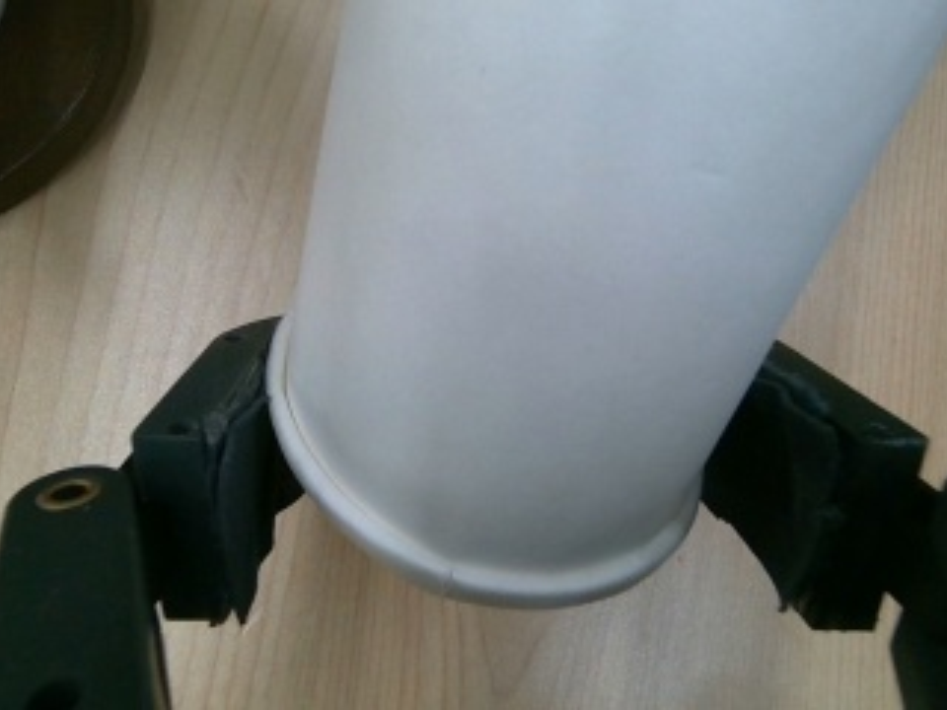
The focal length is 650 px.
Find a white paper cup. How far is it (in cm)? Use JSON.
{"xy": [599, 155], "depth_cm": 4.4}
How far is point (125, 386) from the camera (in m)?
0.142
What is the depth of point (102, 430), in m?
0.140
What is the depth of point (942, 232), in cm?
16.9
